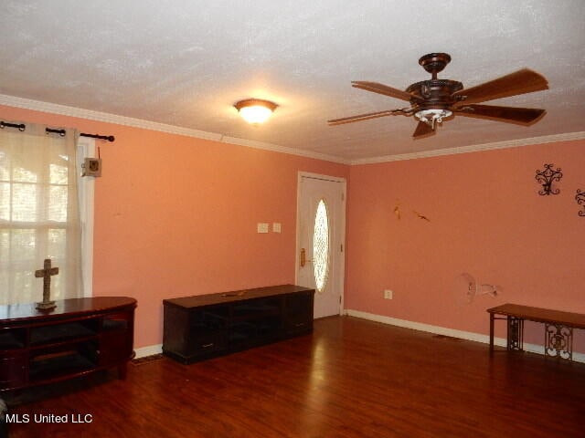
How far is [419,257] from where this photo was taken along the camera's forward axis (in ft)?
18.3

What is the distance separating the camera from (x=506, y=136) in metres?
4.54

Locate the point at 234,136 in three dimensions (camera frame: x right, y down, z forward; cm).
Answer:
(-66, -94, 486)

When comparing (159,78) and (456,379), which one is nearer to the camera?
(159,78)

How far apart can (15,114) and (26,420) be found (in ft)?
7.58

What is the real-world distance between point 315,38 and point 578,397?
11.2ft

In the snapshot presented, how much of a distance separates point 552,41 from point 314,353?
3.38 m

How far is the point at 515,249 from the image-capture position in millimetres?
4773

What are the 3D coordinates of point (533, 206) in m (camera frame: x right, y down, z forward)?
(2.61, -0.13, 4.65)

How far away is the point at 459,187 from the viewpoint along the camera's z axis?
205 inches

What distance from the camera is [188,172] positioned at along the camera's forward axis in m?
4.54

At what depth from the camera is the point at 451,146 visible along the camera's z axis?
5121 millimetres

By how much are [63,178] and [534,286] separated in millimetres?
4794

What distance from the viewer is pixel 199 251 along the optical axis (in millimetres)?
4656

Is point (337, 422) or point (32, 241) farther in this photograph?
point (32, 241)

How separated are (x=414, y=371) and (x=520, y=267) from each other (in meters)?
1.83

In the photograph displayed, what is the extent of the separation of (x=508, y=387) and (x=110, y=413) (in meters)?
3.13

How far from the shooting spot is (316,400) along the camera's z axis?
3248mm

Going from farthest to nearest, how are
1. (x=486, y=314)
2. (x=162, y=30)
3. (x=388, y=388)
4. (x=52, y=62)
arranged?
(x=486, y=314) > (x=388, y=388) > (x=52, y=62) > (x=162, y=30)

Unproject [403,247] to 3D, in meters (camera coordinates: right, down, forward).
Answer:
(1.49, 0.39, 5.75)

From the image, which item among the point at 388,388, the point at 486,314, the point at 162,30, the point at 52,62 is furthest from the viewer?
the point at 486,314

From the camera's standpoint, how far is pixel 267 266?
5.35 meters
